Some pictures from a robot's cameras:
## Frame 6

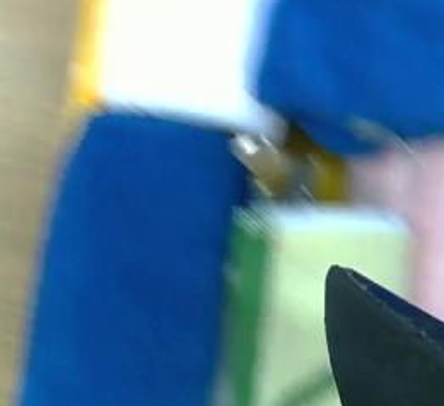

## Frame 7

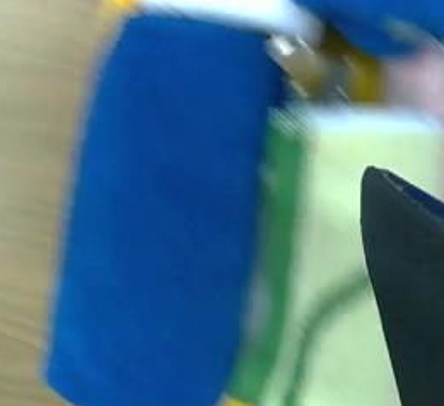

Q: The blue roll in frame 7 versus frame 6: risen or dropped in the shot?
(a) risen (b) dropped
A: (a)
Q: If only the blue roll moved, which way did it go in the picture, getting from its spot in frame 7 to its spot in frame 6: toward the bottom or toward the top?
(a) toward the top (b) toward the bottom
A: (b)
